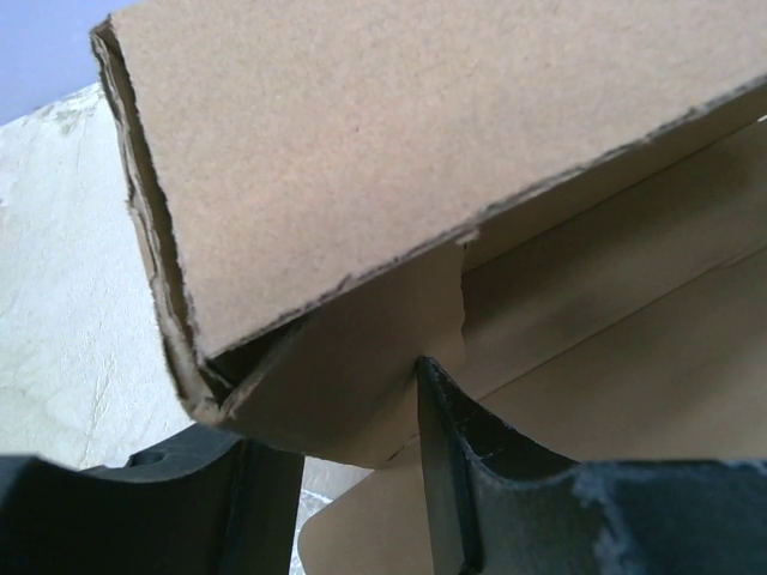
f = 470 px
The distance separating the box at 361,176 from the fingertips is 9.7 cm.
